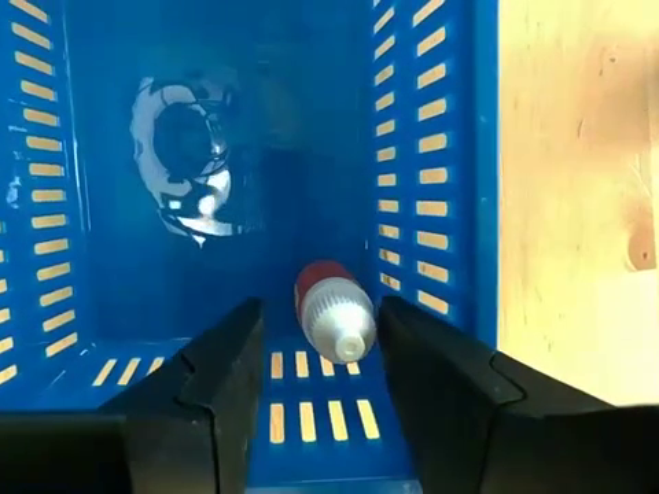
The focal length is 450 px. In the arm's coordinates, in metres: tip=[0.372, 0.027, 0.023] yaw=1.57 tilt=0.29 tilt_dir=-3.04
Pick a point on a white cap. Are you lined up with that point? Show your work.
White cap: pixel (331, 314)
Where the gripper would land: (331, 319)
Offset right in the picture ≈ -0.001 m
Offset up in the picture ≈ 0.005 m
Picture right, in the arm's axes = (cos(yaw), sin(yaw)) = (cos(1.57), sin(1.57)) = (0.001, 1.000)
Picture up, in the arm's axes = (-sin(yaw), cos(yaw)) = (-1.000, 0.001)
Move = offset right × picture right + offset up × picture up = -0.001 × (0.001, 1.000) + 0.005 × (-1.000, 0.001) = (-0.005, -0.001) m
Target = tip + move = (0.372, 0.027) + (-0.005, -0.001) = (0.367, 0.026) m
Distance to move = √((-0.005)² + (-0.001)²) = 0.005 m
Lined up (within 0.02 m)? 0.005 < 0.02, so yes
